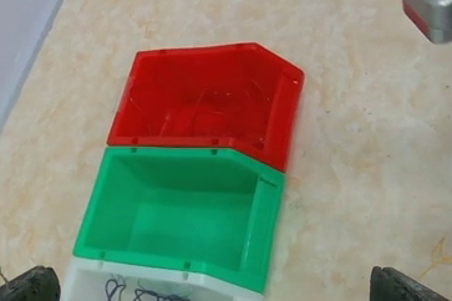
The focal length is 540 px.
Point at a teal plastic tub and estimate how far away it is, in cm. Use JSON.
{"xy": [182, 212], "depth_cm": 58.5}
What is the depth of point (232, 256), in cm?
54.3
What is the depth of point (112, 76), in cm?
70.8
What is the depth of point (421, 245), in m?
0.48
